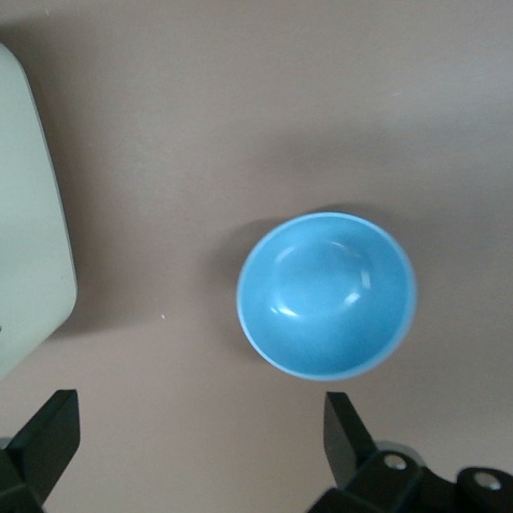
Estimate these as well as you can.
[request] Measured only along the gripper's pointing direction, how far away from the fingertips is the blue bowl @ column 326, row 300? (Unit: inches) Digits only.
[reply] 7.8
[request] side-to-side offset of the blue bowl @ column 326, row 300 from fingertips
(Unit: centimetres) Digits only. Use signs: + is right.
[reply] 9.5
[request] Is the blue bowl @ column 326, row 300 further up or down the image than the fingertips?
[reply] up
